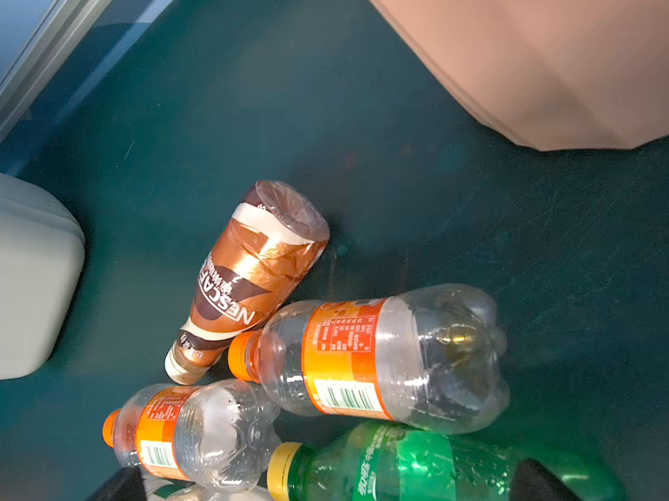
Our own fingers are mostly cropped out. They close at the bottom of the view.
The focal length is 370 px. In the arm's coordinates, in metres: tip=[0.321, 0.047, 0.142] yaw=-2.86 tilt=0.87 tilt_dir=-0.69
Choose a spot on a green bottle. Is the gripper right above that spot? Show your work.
Green bottle: at (402, 490)
Where the gripper would land: (418, 432)
Offset right in the picture ~ -0.005 m
Offset up in the picture ~ -0.019 m
Picture right, in the arm's axes = (cos(yaw), sin(yaw)) = (cos(-2.86), sin(-2.86)) = (-0.961, -0.278)
Picture up, in the arm's axes = (-sin(yaw), cos(yaw)) = (0.278, -0.961)
Move = offset right * picture right + offset up * picture up = -0.005 * (-0.961, -0.278) + (-0.019) * (0.278, -0.961) = (0.000, 0.020) m
Goal = tip + move = (0.321, 0.047) + (0.000, 0.020) = (0.321, 0.067) m
Distance to move = sqrt(0.000**2 + 0.020**2) = 0.02000 m
Lined up (within 0.02 m)? 0.02000 >= 0.02, so no
